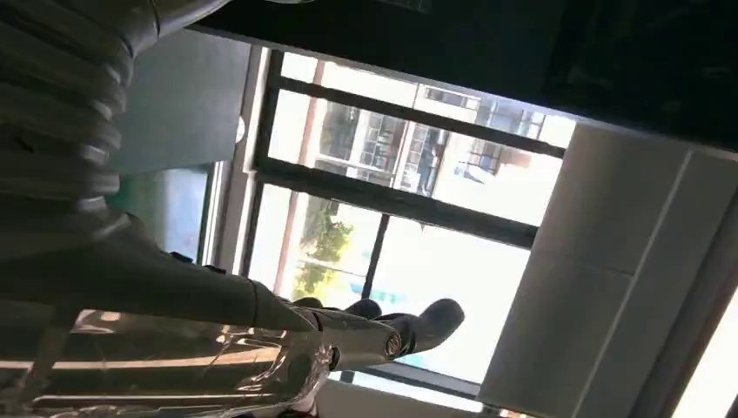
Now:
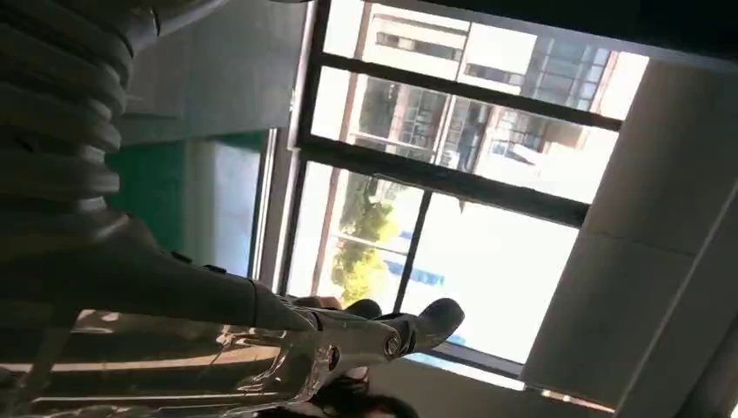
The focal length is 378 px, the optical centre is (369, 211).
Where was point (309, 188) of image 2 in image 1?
[265, 210]
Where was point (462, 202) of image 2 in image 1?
[420, 224]
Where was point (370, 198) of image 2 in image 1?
[331, 218]
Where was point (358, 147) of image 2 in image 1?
[317, 170]
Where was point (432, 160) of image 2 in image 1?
[391, 183]
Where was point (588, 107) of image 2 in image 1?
[538, 134]
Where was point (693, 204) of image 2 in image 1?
[630, 226]
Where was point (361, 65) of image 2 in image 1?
[320, 91]
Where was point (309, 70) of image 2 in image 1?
[266, 93]
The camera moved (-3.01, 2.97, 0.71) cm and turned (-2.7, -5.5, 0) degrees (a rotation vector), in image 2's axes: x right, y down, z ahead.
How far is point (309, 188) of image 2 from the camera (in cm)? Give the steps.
Match in image 1: (265, 210)
Lens distortion: small
Without the rotation = (265, 210) rotated by (2.7, 5.5, 0) degrees = (303, 192)
Parallax in x = 303 - 309 = -6 px, too small to triangulate
Estimated depth ≈ 288.3 cm
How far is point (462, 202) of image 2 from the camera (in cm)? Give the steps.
Match in image 1: (420, 224)
Lens distortion: small
Without the rotation = (420, 224) rotated by (2.7, 5.5, 0) degrees = (458, 206)
Parallax in x = 458 - 462 = -4 px, too small to triangulate
Estimated depth ≈ 270.7 cm
